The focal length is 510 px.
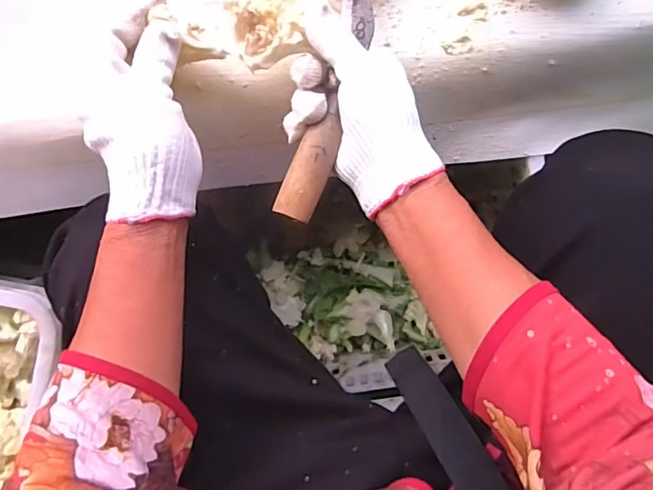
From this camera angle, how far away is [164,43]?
328 millimetres

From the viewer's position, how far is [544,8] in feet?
1.285

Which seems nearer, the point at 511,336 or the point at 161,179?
the point at 511,336

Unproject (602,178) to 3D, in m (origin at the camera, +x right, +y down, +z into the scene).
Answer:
(0.195, -0.048, 0.350)

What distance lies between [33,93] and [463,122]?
365 mm

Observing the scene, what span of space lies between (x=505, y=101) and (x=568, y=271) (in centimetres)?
16.3

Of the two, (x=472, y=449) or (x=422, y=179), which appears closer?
(x=422, y=179)

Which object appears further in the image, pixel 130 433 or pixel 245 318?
pixel 245 318

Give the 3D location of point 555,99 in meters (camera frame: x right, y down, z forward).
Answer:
(0.206, -0.132, 0.439)

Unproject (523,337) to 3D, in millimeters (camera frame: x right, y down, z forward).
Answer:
(108, 49, 283)

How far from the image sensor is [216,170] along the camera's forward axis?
453mm

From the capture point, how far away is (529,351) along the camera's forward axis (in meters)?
0.280

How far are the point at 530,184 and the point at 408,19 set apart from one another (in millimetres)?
173

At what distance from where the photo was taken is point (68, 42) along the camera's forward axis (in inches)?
15.69

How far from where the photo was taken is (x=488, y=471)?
0.367 meters

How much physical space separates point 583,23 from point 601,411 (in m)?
0.303

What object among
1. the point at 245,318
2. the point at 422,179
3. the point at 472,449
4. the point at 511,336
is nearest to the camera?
the point at 511,336

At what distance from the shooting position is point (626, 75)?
43.6 centimetres

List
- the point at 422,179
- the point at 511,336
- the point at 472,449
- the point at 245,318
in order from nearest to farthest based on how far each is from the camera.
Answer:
1. the point at 511,336
2. the point at 422,179
3. the point at 472,449
4. the point at 245,318

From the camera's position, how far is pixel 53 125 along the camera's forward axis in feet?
1.351

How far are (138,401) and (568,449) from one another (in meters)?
0.240

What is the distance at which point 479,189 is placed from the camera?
68.4 cm

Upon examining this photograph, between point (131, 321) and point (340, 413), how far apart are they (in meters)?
0.180
